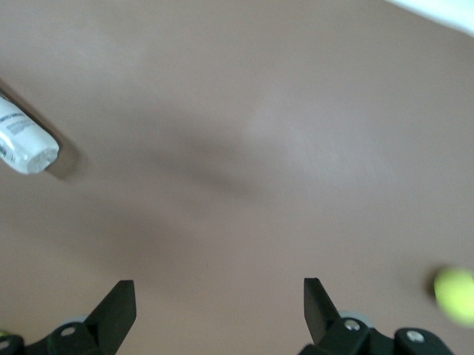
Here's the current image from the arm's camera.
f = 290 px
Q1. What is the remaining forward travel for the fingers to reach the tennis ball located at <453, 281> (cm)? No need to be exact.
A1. 26

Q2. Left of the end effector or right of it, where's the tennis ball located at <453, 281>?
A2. right

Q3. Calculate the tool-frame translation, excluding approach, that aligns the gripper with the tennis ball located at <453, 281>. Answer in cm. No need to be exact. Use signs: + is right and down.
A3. [34, 13]

